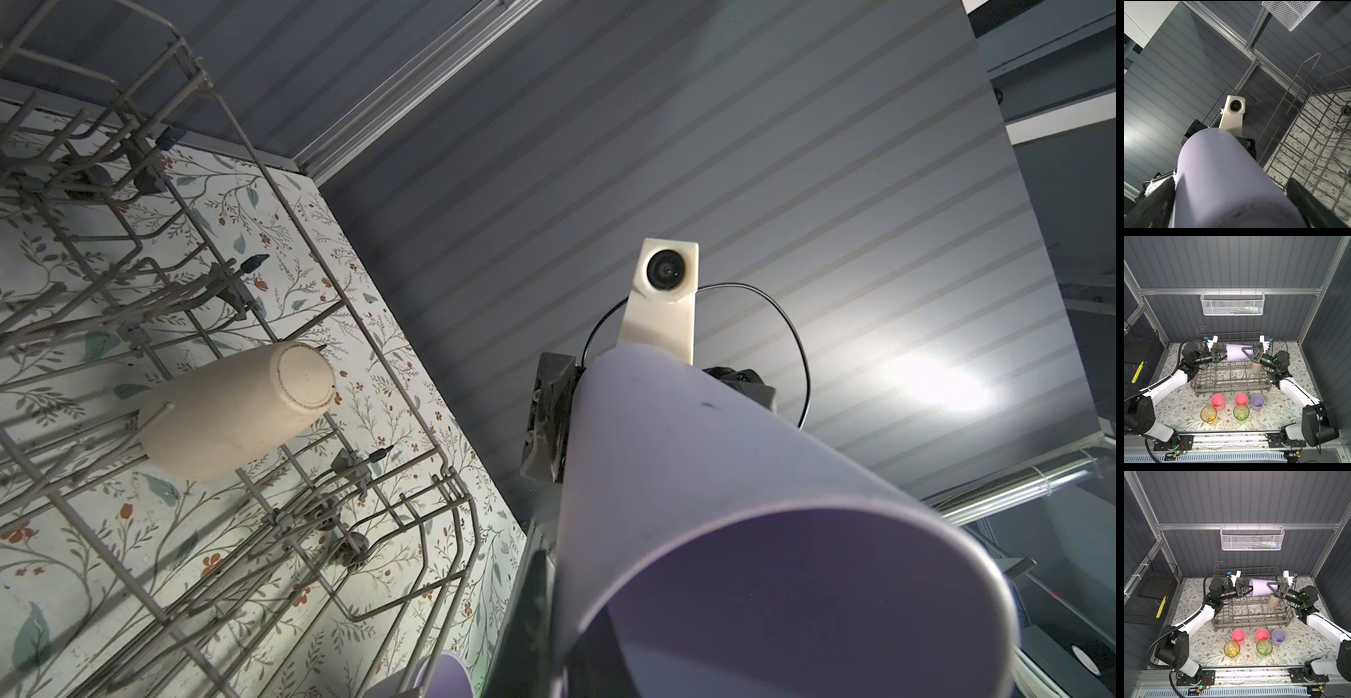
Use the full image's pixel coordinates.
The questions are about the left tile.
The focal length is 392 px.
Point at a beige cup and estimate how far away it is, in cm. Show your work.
Pixel: (235, 416)
Endpoints: (219, 360), (256, 458)
Size in pixels = √((256 - 219)² + (458 - 360)²) = 105 px
Real size ≈ 6.9 cm
Depth = focal length · real size / size in pixels = 392 · 6.9 / 105 = 25.8 cm
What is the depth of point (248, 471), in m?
0.359
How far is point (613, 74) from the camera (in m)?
0.599
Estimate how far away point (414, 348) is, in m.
0.740
